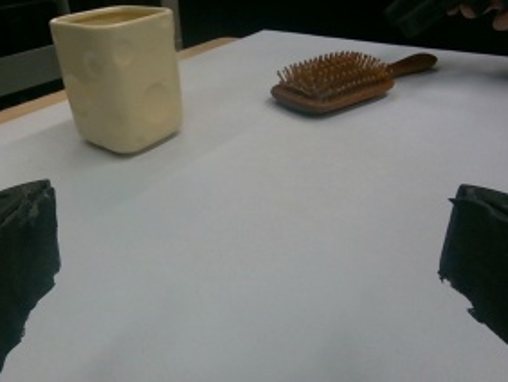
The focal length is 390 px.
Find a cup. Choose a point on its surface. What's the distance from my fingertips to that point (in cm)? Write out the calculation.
Where the fingertips would meet: pixel (245, 208), depth ~ 11.4 cm
Cup: pixel (116, 40), depth ~ 28.9 cm
Ahead = object depth - fingertip depth = 28.9 - 11.4 = 17.5 cm
Right of the fingertips ~ -8.1 cm
Down from the fingertips ~ -11.2 cm
Distance = sqrt(ahead**2 + right**2 + down**2) = sqrt(17.5**2 + (-8.1)**2 + (-11.2)**2) = 22.3 cm
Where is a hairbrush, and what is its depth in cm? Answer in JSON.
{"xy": [337, 78], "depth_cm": 40.7}
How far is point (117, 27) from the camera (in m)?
0.286
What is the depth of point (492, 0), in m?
0.415
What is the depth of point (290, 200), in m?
0.277
